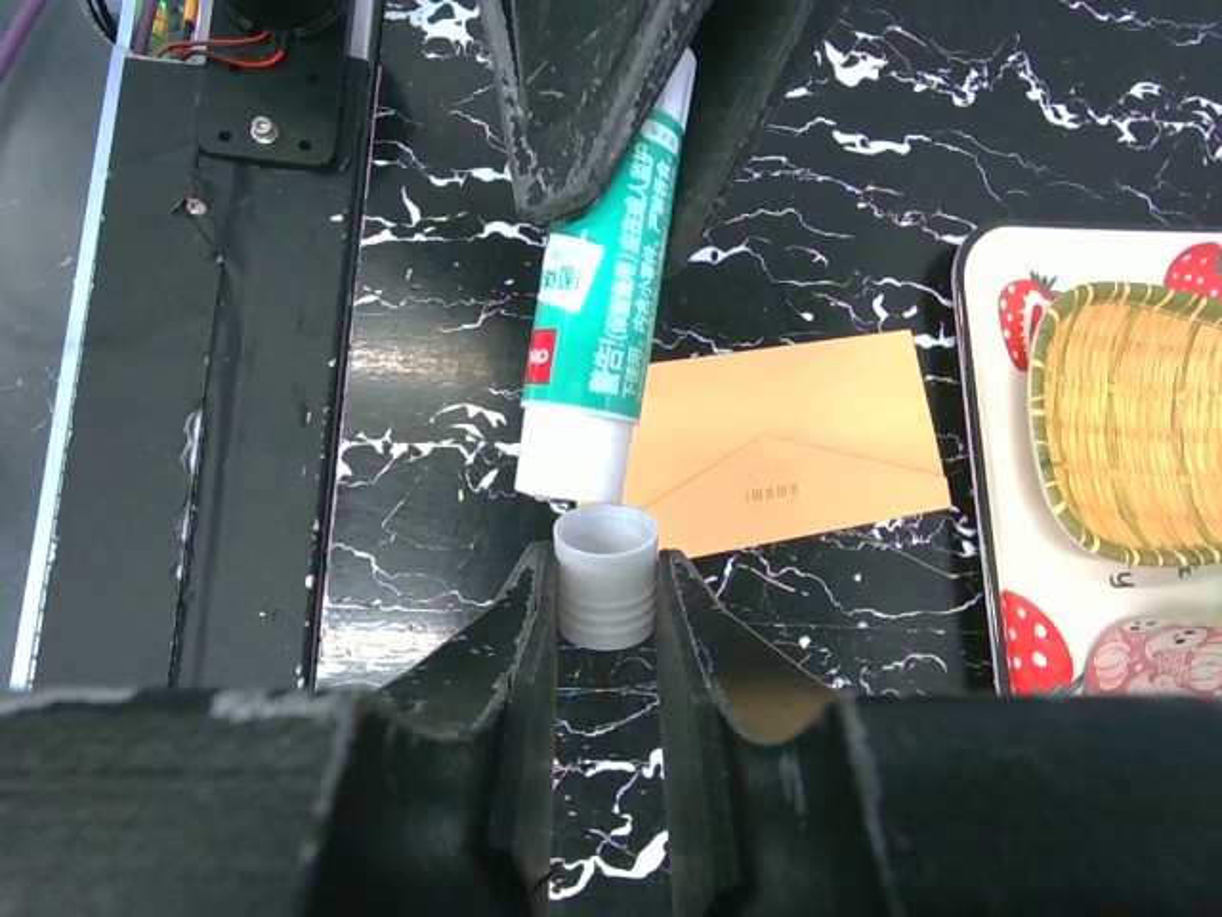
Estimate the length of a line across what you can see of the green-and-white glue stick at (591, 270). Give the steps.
True span ≈ 1.8 cm
Endpoints: (543, 263), (660, 282)
Apparent span = sqrt((660 - 543)^2 + (282 - 263)^2) = 119 px
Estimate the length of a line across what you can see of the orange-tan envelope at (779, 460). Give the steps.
True span ≈ 10.8 cm
Endpoints: (759, 350), (794, 536)
Apparent span = sqrt((794 - 759)^2 + (536 - 350)^2) = 189 px
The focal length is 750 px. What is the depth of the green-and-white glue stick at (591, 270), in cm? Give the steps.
Distance from the camera = focal length * true span / apparent span = 750 * 1.8 / 119 = 11.3 cm
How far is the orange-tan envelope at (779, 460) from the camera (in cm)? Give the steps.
Distance from the camera = focal length * true span / apparent span = 750 * 10.8 / 189 = 42.9 cm
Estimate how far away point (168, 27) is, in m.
0.402
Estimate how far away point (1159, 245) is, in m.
0.485
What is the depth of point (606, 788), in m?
0.385
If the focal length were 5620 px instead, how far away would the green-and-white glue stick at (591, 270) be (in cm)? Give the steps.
Distance from the camera = focal length * true span / apparent span = 5620 * 1.8 / 119 = 85.0 cm
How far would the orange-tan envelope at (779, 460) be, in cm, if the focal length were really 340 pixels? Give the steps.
Distance from the camera = focal length * true span / apparent span = 340 * 10.8 / 189 = 19.4 cm
